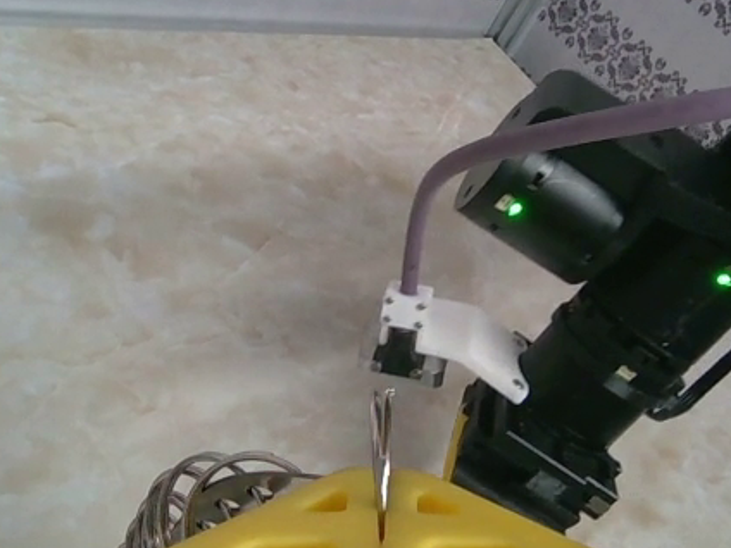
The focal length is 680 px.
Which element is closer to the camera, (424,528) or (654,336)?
(424,528)

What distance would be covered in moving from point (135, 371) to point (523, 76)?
65.9cm

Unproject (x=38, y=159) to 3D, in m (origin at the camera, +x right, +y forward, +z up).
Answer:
(-0.223, 0.463, 0.078)

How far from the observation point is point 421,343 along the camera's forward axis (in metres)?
0.304

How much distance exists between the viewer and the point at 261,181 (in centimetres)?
53.7

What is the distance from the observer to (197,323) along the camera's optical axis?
1.410 feet

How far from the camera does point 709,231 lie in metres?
0.237

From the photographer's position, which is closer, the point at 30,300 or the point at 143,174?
the point at 30,300

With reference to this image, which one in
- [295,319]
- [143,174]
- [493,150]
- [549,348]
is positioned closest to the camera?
[493,150]

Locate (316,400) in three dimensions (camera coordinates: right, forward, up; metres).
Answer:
(-0.031, 0.428, -0.079)

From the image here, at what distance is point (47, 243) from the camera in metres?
0.423

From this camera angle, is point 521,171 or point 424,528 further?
point 521,171

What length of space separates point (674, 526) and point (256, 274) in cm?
34.5

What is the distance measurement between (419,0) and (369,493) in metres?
0.838

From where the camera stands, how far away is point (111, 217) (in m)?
0.456

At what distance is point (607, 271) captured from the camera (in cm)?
28.1

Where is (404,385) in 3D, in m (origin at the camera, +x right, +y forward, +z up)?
(0.027, 0.464, -0.076)

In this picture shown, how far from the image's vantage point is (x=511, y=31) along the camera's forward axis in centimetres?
94.2

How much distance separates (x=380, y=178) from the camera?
0.603 metres

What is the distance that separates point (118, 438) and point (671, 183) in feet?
0.973

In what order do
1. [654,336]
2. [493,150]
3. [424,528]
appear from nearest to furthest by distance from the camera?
1. [424,528]
2. [493,150]
3. [654,336]

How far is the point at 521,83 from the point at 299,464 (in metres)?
0.624

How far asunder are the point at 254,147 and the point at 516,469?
361 mm
